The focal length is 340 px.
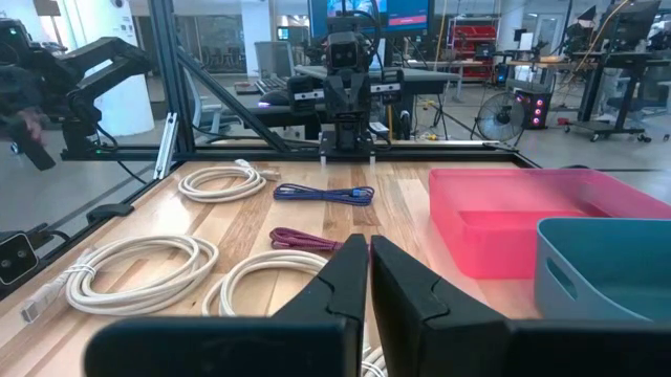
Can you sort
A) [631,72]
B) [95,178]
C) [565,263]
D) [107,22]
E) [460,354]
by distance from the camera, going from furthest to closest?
[631,72] > [107,22] > [95,178] > [565,263] > [460,354]

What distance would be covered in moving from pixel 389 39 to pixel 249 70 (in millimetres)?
4008

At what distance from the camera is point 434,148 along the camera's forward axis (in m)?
0.819

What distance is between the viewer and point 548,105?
460.1 centimetres

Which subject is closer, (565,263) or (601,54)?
(565,263)

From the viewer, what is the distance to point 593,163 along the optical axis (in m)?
3.418

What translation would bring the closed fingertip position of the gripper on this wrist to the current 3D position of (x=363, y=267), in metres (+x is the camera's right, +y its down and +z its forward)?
(-0.004, 0.000, -0.029)

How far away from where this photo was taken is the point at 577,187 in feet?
1.694

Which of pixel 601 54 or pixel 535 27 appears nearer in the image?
pixel 601 54

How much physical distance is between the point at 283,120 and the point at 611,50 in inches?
192.10

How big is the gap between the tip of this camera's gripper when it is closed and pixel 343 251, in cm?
2.0

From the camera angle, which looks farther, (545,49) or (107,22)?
(545,49)

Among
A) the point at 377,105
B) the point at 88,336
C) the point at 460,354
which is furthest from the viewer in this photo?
the point at 377,105

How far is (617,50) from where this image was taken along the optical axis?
4.138 meters

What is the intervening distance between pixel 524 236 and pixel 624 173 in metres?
3.806

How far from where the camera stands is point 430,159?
0.765 m

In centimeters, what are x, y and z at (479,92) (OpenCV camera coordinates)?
(218.0, -145.9, 515.6)

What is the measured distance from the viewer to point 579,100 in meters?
4.934

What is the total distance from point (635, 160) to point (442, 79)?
3.578 metres

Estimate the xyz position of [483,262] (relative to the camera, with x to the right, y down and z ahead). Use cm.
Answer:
(16.0, 7.9, 36.8)

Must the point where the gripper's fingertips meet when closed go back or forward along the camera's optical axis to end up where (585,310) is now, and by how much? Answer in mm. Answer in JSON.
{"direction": "forward", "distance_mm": 144}

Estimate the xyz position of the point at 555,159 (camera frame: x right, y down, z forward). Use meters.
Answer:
(2.306, -0.310, 3.570)

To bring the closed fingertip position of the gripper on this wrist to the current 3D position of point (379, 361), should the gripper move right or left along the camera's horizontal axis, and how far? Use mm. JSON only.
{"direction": "right", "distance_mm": 24}

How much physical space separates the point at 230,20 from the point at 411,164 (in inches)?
179.16

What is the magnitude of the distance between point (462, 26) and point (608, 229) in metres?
5.285

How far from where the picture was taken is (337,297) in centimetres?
6.5

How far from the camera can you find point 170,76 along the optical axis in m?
0.692
